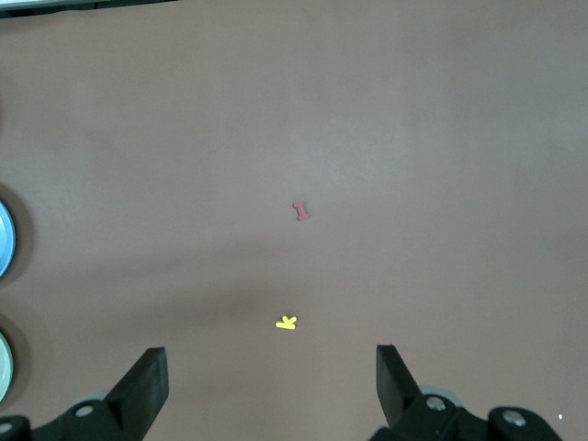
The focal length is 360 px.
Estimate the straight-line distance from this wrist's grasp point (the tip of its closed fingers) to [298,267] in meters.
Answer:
0.451

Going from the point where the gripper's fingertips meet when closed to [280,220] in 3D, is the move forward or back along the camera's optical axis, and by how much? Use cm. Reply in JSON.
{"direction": "forward", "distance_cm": 44.5}

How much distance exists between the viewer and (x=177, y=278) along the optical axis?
1.998 feet

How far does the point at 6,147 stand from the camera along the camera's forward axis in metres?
0.589

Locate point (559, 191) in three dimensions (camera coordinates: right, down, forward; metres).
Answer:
(0.460, -0.053, 0.616)

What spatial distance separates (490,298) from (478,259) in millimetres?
73

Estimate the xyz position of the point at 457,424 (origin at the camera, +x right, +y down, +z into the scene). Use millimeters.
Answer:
(44, 56, 97)

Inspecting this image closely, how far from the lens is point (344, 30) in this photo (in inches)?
23.27

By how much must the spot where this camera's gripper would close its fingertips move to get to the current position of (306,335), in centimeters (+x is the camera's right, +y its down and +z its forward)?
(2.8, 13.9, 45.7)

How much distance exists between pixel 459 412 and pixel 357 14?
63.6 cm

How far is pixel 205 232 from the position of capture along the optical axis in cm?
60.6

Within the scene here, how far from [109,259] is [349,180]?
0.431 m

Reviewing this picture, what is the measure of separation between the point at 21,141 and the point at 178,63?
29.3cm

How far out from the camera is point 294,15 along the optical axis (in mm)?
587

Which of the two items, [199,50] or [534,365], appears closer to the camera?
[199,50]

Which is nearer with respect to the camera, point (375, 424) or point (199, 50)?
point (199, 50)

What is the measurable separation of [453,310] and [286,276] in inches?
11.89

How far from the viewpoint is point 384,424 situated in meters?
0.634

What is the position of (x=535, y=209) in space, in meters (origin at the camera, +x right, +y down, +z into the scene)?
(0.418, -0.023, 0.617)

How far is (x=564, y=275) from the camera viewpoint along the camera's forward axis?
0.625 meters

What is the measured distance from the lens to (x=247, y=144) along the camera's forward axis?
599 mm

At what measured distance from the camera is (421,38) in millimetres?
595

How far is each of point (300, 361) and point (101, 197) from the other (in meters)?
0.443

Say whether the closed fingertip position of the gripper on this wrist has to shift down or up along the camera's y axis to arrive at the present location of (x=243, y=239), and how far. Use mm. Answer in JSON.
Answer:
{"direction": "up", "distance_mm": 30}
